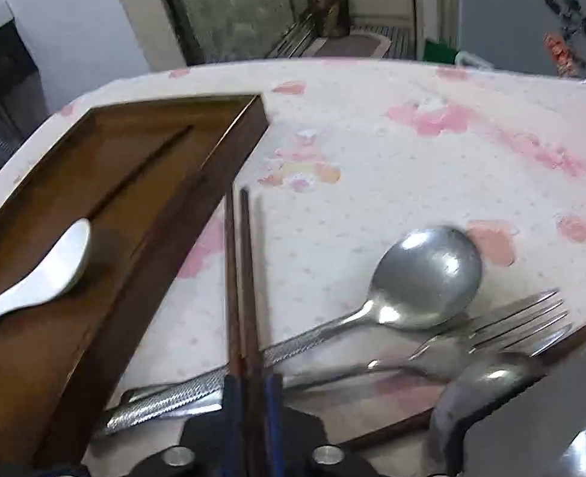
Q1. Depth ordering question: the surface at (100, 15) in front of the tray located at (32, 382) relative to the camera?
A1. no

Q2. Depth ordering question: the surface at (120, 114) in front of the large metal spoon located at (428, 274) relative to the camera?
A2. no

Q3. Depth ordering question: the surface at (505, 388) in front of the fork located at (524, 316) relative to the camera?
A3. yes

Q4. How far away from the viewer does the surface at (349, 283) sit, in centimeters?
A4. 17

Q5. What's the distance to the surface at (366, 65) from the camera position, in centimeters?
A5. 31

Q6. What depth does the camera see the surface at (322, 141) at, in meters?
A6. 0.24

